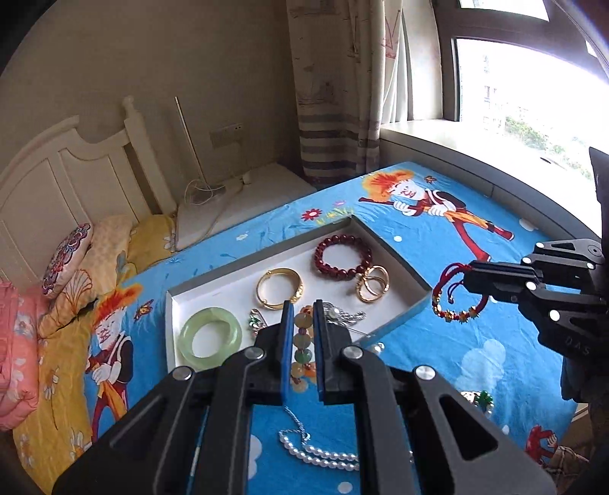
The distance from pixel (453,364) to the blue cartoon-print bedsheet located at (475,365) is 1.1 inches.
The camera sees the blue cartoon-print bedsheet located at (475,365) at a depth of 6.8 inches.
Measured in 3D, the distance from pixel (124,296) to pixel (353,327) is 15.4 inches.
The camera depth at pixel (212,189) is 35.6 inches.
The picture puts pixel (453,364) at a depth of 7.2 inches.
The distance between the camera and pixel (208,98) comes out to 31.1 inches.
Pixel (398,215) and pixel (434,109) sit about 27.6 inches from each other.
